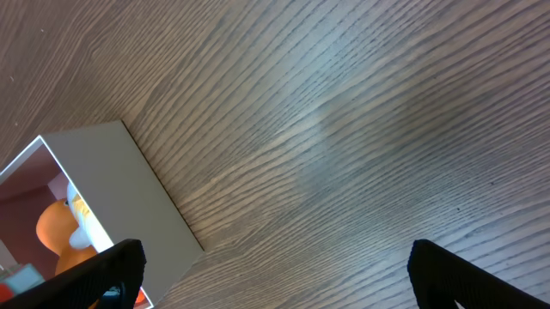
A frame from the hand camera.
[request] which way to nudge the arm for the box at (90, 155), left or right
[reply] left
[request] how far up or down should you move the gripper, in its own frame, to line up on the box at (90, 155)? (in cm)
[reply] 4.5 down
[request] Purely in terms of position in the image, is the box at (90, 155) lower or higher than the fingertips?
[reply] higher
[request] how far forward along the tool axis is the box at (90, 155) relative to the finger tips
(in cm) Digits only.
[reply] 17.5
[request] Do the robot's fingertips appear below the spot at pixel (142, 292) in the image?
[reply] no
